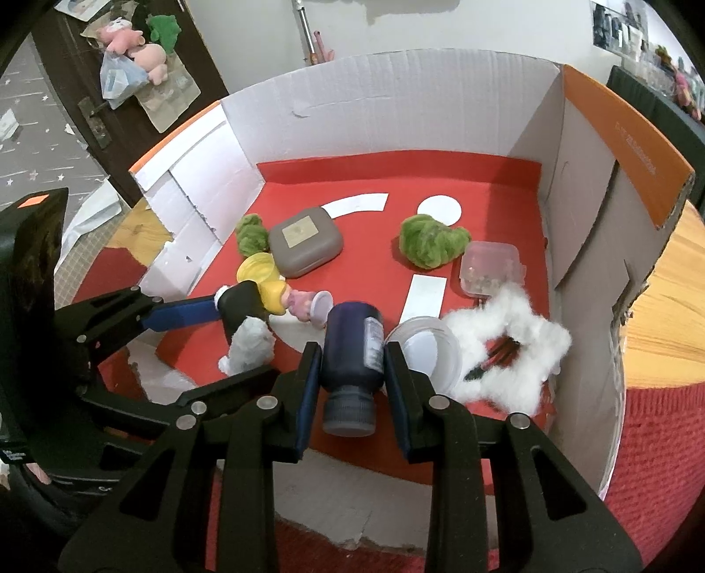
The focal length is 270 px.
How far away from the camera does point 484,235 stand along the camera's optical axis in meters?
0.16

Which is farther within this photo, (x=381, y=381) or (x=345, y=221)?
(x=345, y=221)

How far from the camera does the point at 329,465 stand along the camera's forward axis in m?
0.10

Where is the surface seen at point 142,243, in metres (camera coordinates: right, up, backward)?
(-0.307, 0.055, -0.312)

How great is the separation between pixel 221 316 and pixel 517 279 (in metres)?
0.17

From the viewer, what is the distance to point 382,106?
0.17 metres

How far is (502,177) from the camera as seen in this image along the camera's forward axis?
0.556 ft

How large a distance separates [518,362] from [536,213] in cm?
11.6

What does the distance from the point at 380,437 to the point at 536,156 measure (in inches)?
7.81

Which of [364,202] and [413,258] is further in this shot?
[364,202]

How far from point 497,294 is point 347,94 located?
168mm

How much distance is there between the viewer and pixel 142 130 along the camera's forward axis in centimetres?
77.3

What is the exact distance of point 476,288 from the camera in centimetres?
12.9

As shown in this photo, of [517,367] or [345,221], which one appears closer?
[517,367]

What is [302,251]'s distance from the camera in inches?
6.67

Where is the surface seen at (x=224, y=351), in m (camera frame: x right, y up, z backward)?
(-0.083, -0.045, -0.160)

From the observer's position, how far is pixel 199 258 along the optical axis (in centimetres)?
21.1
